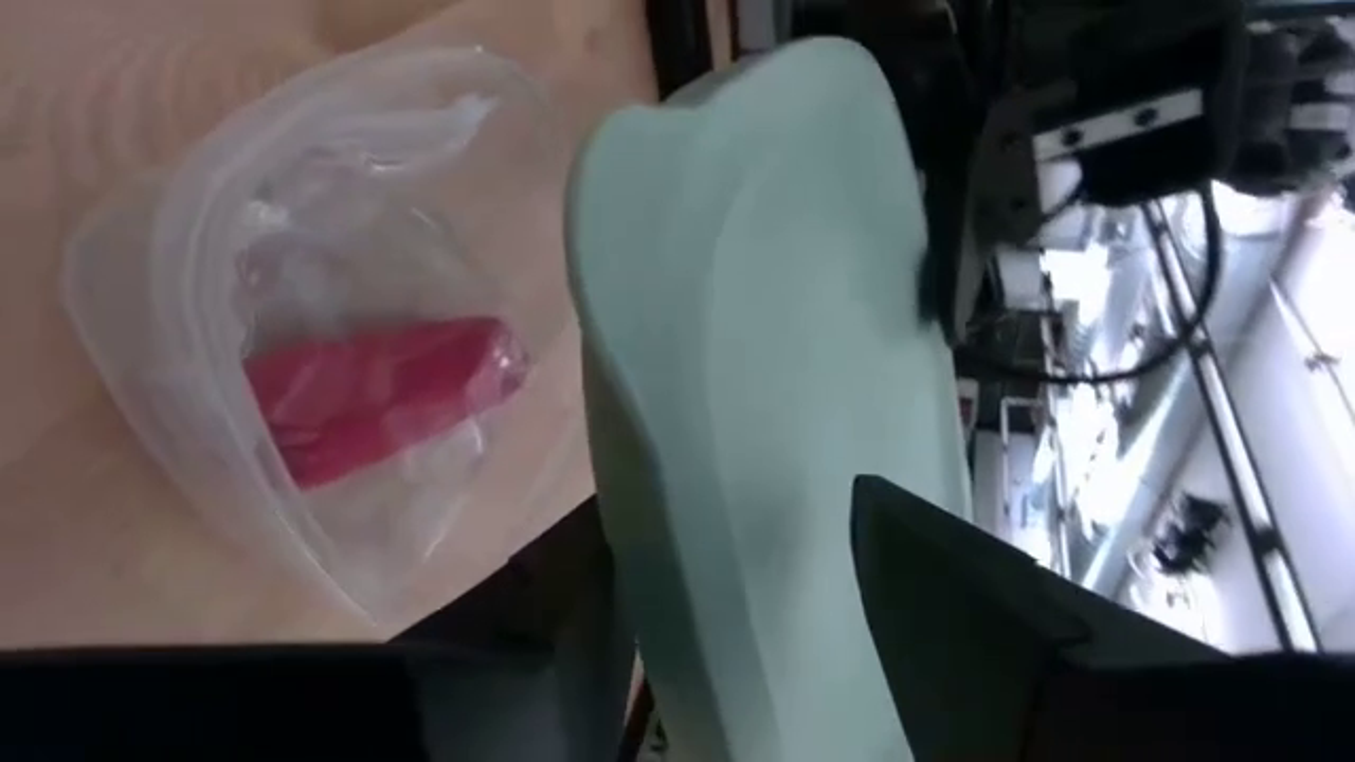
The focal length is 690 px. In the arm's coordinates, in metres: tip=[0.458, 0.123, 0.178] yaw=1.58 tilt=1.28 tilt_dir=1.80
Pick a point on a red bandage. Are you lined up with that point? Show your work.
Red bandage: at (382, 392)
Going straight down, the gripper lands at: (749, 500)
Offset right in the picture ≈ 0.100 m (measured in the arm's xy plane; from this camera angle, the point appears left of the landing spot)
Offset up in the picture ≈ -0.006 m (measured in the arm's xy plane; from this camera angle, the point appears above the landing spot)
Picture right, in the arm's axes = (cos(yaw), sin(yaw)) = (cos(1.58), sin(1.58)) = (-0.009, 1.000)
Picture up, in the arm's axes = (-sin(yaw), cos(yaw)) = (-1.000, -0.009)
Move = offset right × picture right + offset up × picture up = 0.100 × (-0.009, 1.000) + (-0.006) × (-1.000, -0.009) = (0.005, 0.100) m
New position = tip + move = (0.458, 0.123) + (0.005, 0.100) = (0.463, 0.223) m
Length of the move = √(0.005² + 0.100²) = 0.100 m
Lined up (within 0.02 m)? 0.100 ≥ 0.02, so no
